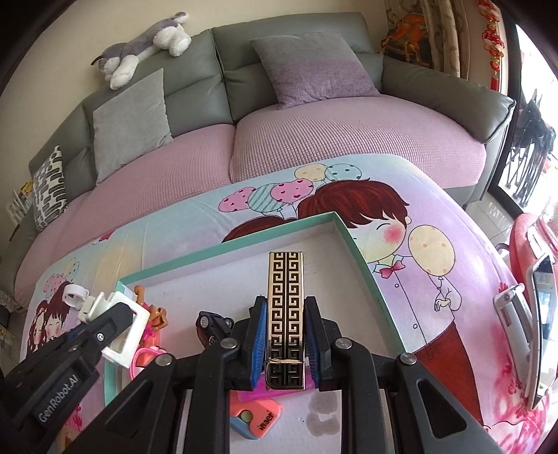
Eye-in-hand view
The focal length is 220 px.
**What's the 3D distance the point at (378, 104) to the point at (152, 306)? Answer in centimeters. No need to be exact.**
Roughly 79 cm.

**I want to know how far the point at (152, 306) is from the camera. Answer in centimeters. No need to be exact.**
Roughly 19 cm.

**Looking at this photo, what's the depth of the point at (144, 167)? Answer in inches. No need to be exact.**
Roughly 22 in.

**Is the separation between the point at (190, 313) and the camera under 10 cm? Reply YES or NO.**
NO.

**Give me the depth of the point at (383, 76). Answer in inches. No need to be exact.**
Roughly 27 in.

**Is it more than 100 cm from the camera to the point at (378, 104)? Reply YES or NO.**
NO.

